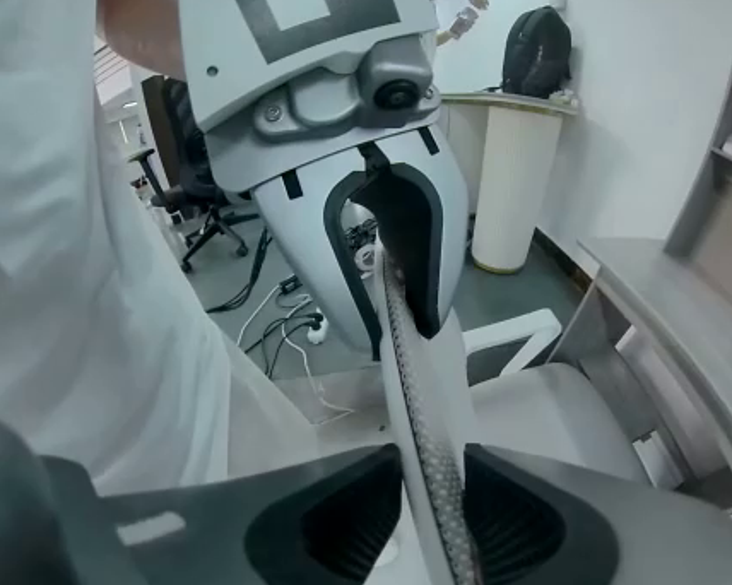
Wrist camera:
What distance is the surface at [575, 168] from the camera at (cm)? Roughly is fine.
89 centimeters
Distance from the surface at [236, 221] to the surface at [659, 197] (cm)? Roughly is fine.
241 centimeters
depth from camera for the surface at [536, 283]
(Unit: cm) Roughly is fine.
104 centimeters
